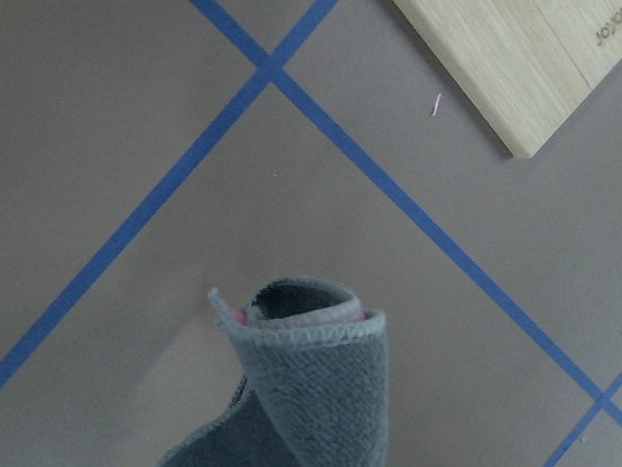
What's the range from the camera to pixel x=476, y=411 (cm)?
40.3 centimeters or so.

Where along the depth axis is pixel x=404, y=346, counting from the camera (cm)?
Around 37.1 centimeters.

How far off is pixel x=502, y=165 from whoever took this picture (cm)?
It's 36.2 centimeters away.

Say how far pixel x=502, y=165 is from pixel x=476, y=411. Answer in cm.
They're about 19.0 centimeters apart.

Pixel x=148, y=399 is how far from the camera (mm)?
Roughly 324 millimeters from the viewpoint.

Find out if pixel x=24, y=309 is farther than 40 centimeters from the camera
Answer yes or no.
No

